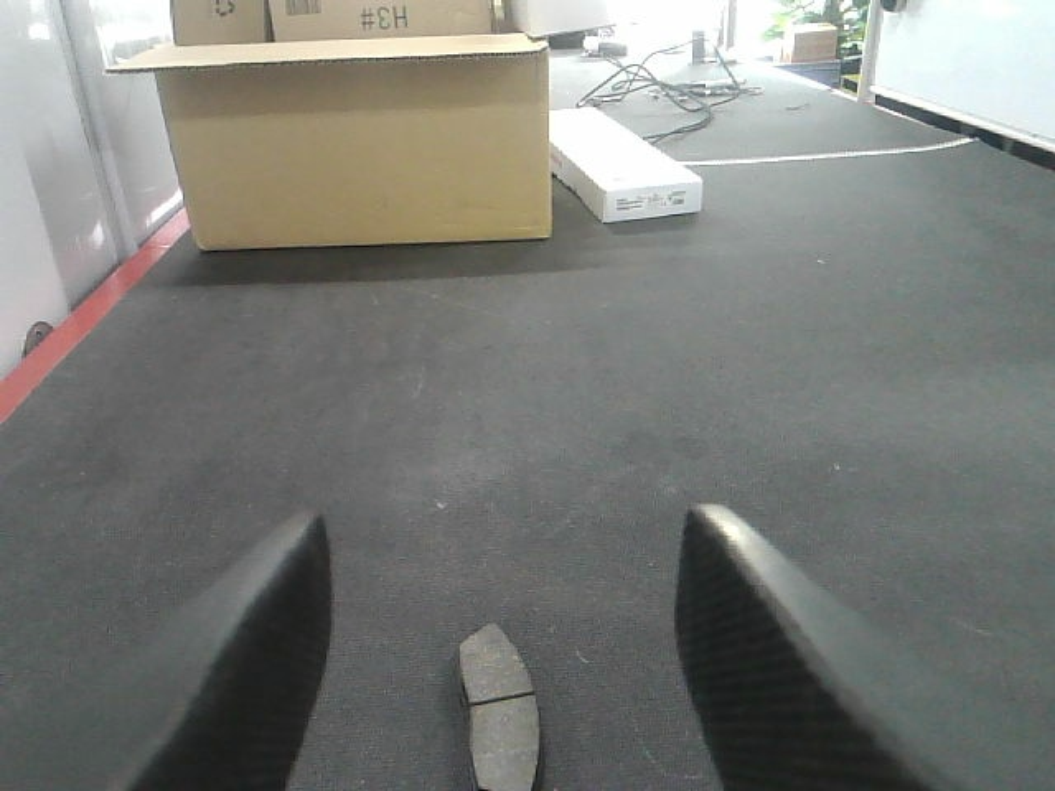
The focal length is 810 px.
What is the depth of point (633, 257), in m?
0.969
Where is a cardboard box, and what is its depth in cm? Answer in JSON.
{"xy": [309, 144], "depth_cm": 97.3}
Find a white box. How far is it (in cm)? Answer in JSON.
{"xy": [623, 180], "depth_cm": 110.8}
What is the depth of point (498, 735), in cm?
37.4
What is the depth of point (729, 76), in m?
2.193
